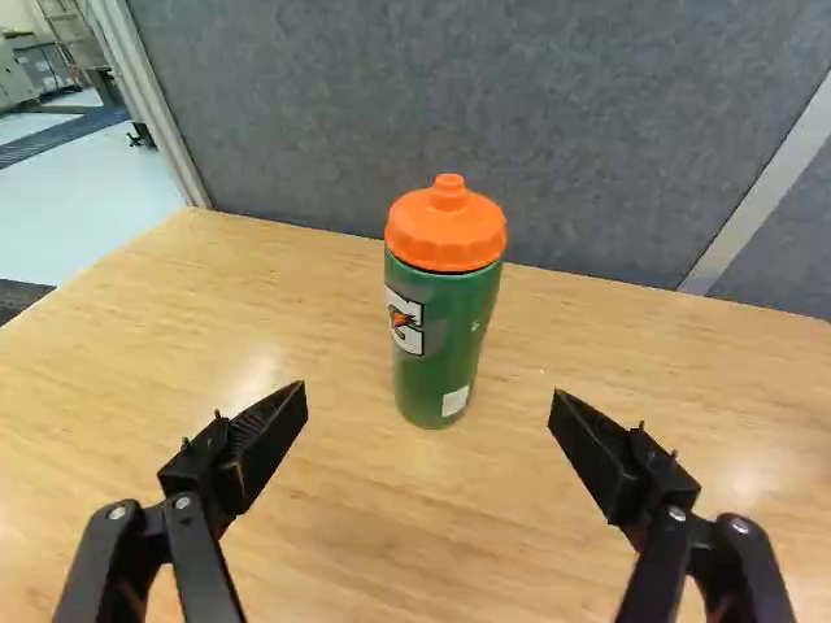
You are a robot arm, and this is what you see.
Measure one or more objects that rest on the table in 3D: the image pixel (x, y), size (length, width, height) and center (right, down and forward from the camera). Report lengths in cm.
1. green sports bottle: [446, 242], [6.7, 5.1, 21.7], [1.6, 2.3, 23.4] cm

